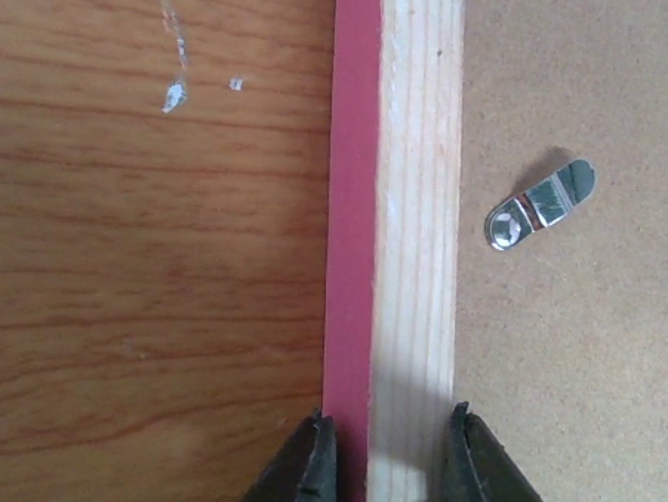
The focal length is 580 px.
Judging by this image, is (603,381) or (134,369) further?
(603,381)

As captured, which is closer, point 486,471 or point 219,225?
point 486,471

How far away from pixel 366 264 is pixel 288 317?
0.82 inches

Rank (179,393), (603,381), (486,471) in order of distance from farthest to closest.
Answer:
(603,381), (179,393), (486,471)

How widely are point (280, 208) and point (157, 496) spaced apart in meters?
0.049

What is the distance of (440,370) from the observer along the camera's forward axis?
0.086m

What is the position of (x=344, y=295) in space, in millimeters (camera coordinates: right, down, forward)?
(2, 7, 91)

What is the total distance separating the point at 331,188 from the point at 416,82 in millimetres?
24

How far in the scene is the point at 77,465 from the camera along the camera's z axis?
0.287ft

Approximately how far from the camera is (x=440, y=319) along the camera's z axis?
86 millimetres

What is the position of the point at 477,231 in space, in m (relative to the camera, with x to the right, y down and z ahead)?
(0.026, -0.003, 0.102)

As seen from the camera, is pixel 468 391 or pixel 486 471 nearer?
pixel 486 471

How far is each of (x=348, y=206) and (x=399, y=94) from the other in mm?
19

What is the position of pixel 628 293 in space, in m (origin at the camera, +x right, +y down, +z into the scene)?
(0.061, 0.009, 0.115)

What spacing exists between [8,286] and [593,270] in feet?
0.331

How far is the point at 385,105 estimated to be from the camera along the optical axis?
0.083m

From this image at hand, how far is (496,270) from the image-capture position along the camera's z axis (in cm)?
10.4

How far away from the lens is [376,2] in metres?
0.084

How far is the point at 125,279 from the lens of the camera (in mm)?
89

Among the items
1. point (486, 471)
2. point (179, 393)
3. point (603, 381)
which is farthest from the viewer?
point (603, 381)

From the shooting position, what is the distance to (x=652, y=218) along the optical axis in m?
0.118

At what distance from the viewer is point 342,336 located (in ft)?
0.300
